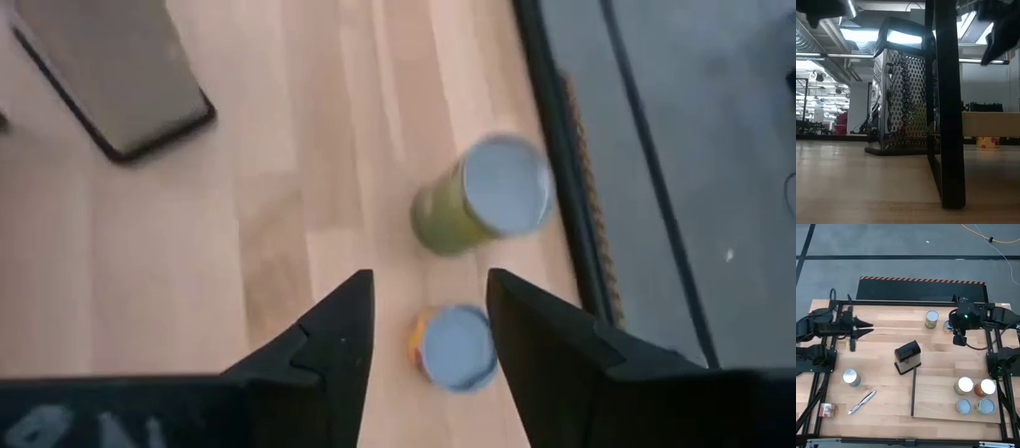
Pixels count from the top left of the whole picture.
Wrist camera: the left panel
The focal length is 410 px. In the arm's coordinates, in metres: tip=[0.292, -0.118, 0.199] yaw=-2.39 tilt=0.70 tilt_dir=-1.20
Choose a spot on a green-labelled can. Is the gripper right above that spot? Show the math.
Green-labelled can: at (484, 197)
Where the gripper would land: (328, 322)
Offset right in the picture ≈ 0.081 m
Offset up in the picture ≈ 0.073 m
Picture right, in the arm's axes = (cos(yaw), sin(yaw)) = (cos(-2.39), sin(-2.39)) = (-0.731, -0.683)
Picture up, in the arm's axes = (-sin(yaw), cos(yaw)) = (0.683, -0.731)
Move = offset right × picture right + offset up × picture up = 0.081 × (-0.731, -0.683) + 0.073 × (0.683, -0.731) = (-0.009, -0.109) m
Goal = tip + move = (0.292, -0.118) + (-0.009, -0.109) = (0.283, -0.227) m
Length of the move = √((-0.009)² + (-0.109)²) = 0.109 m
Lined up (within 0.02 m)? 0.109 ≥ 0.02, so no
